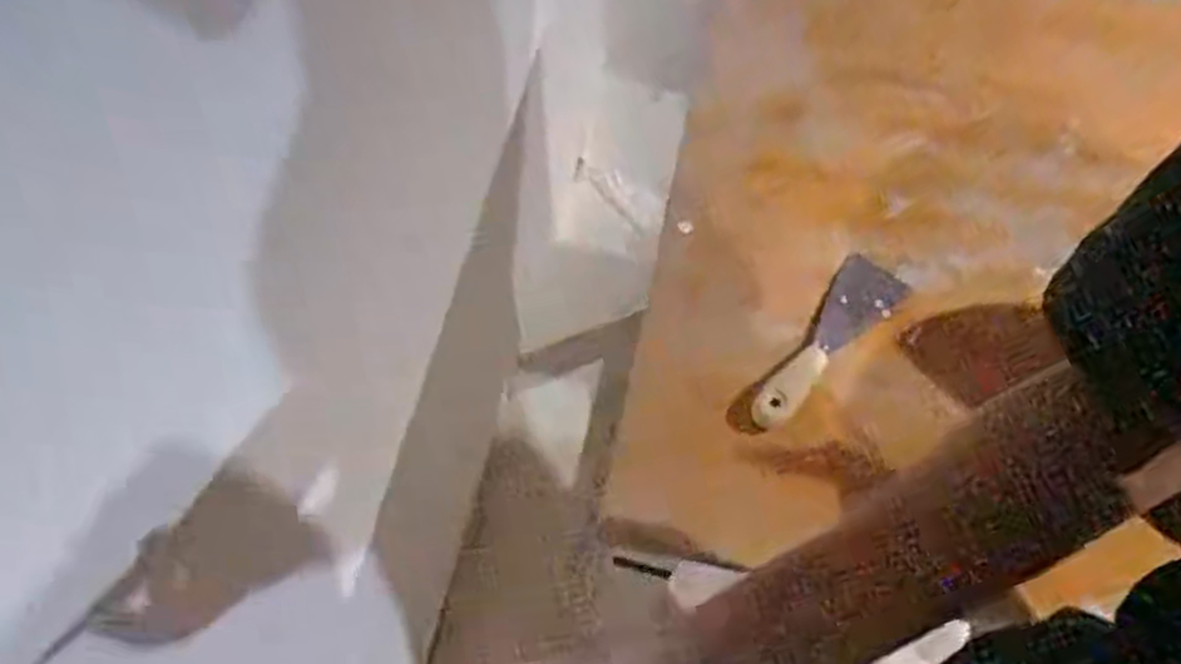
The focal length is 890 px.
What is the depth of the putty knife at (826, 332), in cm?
73.2
